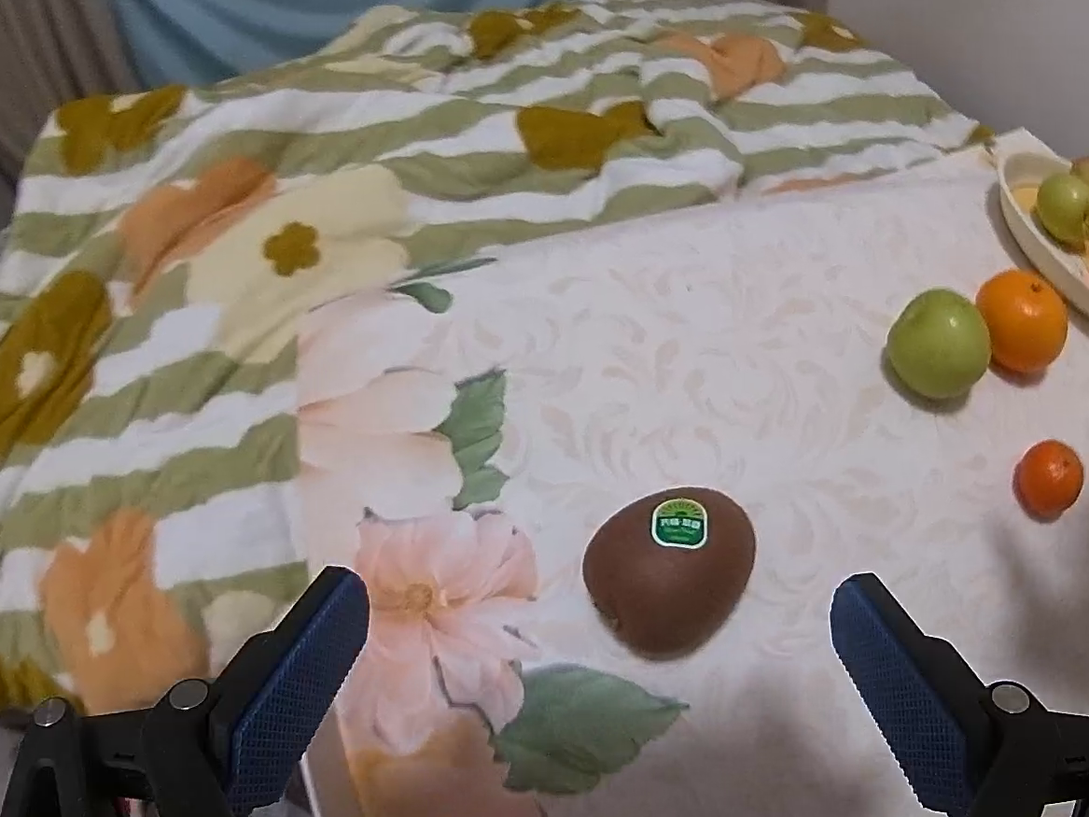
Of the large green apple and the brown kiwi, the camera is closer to the brown kiwi.
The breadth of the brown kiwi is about 61 millimetres.
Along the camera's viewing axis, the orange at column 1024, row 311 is 236 millimetres out.
